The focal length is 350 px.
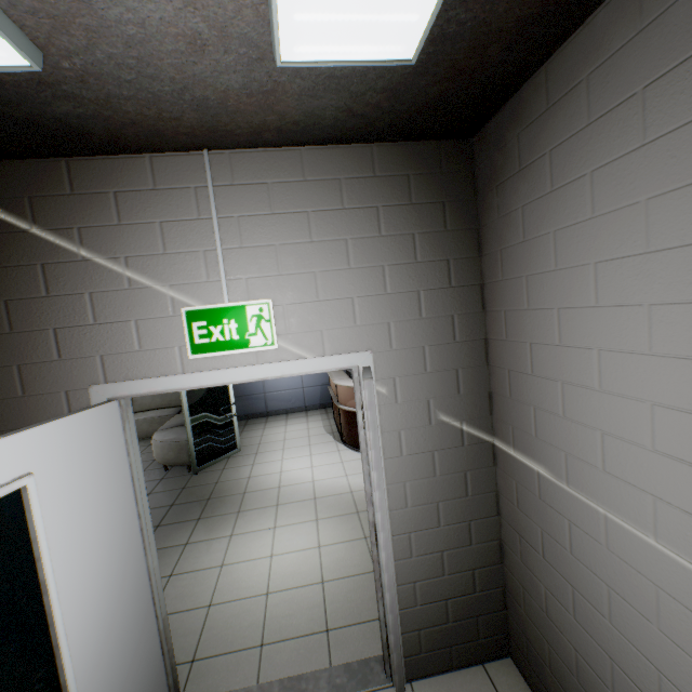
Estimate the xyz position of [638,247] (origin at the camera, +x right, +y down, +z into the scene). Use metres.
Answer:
(0.97, -0.33, 1.14)

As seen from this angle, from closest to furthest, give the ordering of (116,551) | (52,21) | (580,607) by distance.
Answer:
(52,21)
(580,607)
(116,551)

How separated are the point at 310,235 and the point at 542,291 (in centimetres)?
122

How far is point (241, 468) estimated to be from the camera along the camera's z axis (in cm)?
588

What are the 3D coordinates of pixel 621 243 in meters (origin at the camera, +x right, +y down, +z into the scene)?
(0.96, -0.35, 1.20)

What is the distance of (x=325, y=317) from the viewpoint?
6.56ft

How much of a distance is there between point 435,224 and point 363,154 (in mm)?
569

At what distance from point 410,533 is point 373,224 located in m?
1.91

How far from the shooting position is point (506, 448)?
81.5 inches

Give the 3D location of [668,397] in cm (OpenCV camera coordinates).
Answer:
(103, 16, 111)

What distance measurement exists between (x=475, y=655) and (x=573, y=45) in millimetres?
3346

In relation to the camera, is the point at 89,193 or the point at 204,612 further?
the point at 204,612

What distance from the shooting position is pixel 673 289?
105cm

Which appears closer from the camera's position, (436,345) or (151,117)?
(151,117)

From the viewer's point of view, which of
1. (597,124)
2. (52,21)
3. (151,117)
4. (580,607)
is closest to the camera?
(52,21)

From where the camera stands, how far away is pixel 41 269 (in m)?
1.78

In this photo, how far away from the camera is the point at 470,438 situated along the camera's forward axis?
2.18m

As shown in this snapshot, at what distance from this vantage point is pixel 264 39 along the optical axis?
116cm

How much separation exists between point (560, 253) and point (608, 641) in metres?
1.67

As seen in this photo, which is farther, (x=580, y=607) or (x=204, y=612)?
(x=204, y=612)

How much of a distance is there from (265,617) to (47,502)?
7.28 ft

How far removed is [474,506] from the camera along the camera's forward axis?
222cm

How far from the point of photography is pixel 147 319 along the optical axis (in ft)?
6.13
